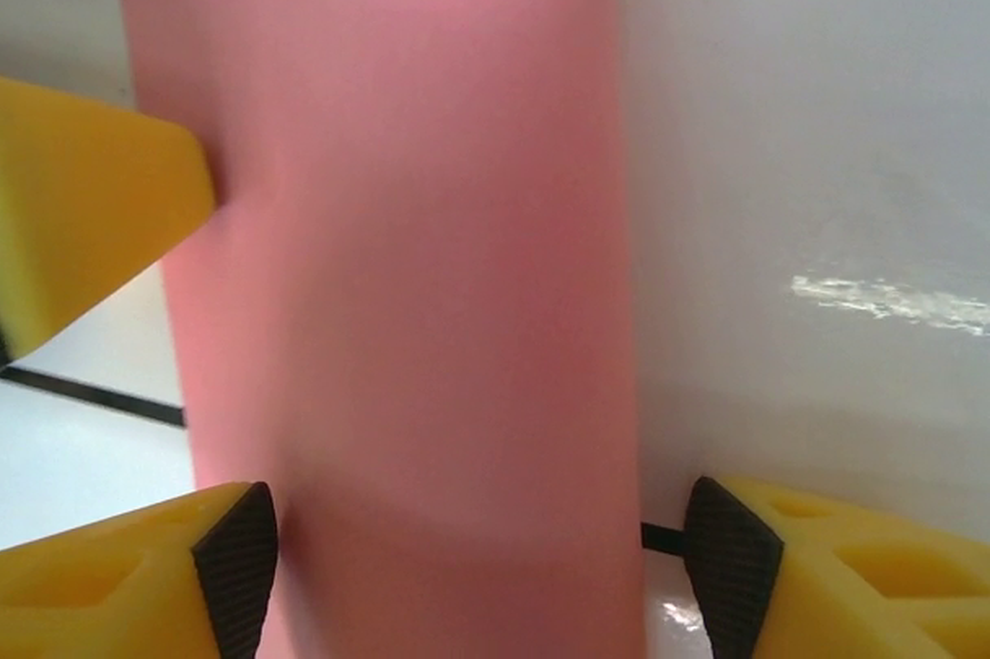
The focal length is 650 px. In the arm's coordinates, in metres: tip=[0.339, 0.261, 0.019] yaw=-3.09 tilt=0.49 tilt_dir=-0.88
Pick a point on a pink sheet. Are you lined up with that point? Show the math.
Pink sheet: pixel (383, 49)
Where the gripper would land: (482, 512)
Gap right in the image ≈ -0.016 m
Gap up in the image ≈ 0.068 m
Image right, in the arm's axes = (cos(yaw), sin(yaw)) = (cos(-3.09), sin(-3.09)) = (-0.999, -0.052)
Image up, in the arm's axes = (-sin(yaw), cos(yaw)) = (0.052, -0.999)
Move = gap right × image right + gap up × image up = -0.016 × (-0.999, -0.052) + 0.068 × (0.052, -0.999) = (0.020, -0.067) m
Goal = tip + move = (0.339, 0.261) + (0.020, -0.067) = (0.359, 0.194) m
Length of the move = √(0.020² + (-0.067)²) = 0.070 m
Lined up (within 0.02 m)? 0.070 ≥ 0.02, so no
